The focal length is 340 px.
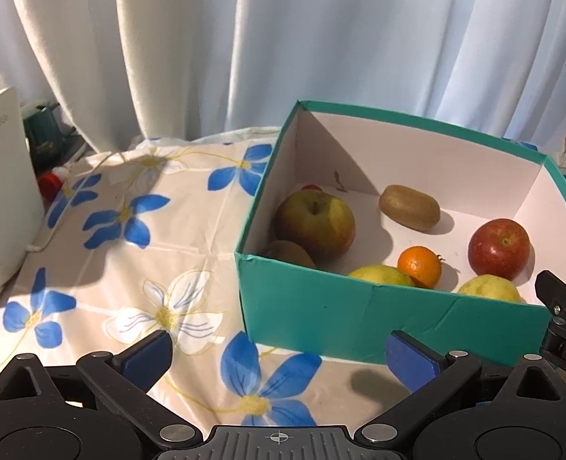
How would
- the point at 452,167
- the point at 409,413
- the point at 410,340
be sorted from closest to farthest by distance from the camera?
the point at 409,413
the point at 410,340
the point at 452,167

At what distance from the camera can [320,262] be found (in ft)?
0.99

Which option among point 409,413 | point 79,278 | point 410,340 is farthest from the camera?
point 79,278

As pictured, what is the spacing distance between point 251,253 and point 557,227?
296 mm

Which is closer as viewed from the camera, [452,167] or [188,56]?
[452,167]

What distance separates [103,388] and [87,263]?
282 mm

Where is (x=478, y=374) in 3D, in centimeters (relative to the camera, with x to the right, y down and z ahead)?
(5.6, 4.0, 8.0)

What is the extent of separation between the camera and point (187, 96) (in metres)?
0.44

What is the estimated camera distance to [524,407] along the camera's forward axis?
2.22 inches

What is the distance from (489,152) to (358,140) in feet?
0.47

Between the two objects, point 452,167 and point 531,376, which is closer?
point 531,376

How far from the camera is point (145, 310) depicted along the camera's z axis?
0.27 meters

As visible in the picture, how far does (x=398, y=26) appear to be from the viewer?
1.319 ft

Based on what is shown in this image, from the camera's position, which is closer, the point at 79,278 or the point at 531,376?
the point at 531,376

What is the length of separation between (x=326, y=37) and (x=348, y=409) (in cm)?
43.1

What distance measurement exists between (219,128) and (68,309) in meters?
0.33

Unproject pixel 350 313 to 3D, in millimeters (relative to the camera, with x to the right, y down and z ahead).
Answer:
(40, 49, 195)

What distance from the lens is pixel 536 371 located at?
0.07m

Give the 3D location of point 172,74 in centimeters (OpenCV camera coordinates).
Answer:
(-14.6, -20.8, 40.7)

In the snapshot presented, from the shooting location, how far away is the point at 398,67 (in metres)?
0.45

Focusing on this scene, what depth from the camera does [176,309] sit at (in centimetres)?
27.7

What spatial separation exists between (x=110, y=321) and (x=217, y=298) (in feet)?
0.32

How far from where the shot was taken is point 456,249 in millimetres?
328
